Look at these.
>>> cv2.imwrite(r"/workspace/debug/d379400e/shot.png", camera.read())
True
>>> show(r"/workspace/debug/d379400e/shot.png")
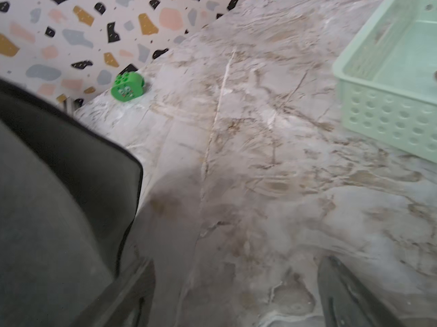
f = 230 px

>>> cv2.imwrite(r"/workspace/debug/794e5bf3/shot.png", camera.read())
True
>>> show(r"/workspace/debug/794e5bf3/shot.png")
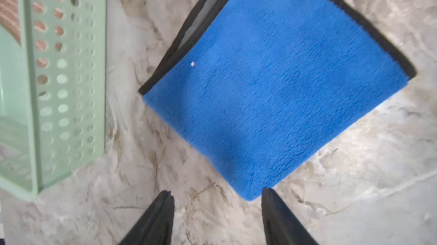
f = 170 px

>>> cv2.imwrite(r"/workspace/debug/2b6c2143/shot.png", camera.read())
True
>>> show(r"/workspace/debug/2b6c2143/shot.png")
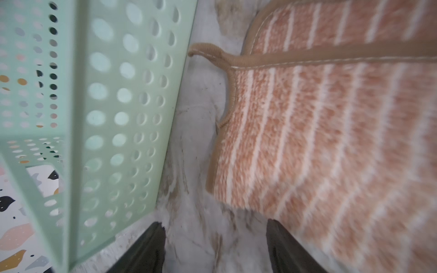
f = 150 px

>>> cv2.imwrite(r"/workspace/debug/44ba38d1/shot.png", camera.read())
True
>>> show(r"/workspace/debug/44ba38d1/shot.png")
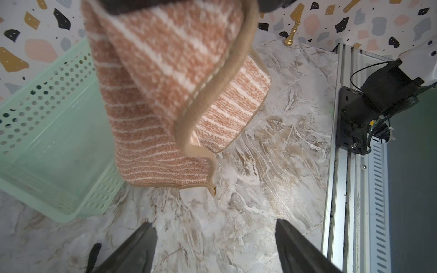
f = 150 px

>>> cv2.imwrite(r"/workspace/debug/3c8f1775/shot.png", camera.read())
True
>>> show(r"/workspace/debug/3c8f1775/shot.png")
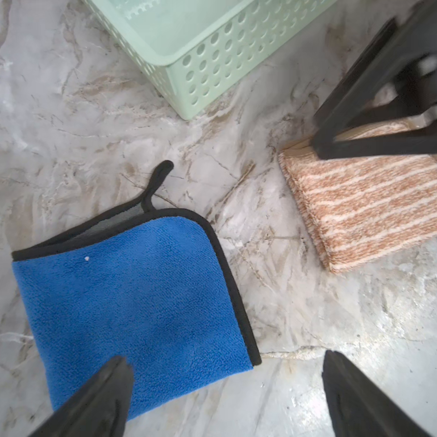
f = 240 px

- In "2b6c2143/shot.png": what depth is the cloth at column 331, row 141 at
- 8.8cm.
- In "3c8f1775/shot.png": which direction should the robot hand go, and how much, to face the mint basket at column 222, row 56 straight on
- 0.5cm to the left, 11.3cm up.
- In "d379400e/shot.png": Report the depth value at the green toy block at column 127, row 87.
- 45.3cm.
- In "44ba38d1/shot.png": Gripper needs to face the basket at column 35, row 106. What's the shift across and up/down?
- 37.2cm to the left, 0.4cm up.
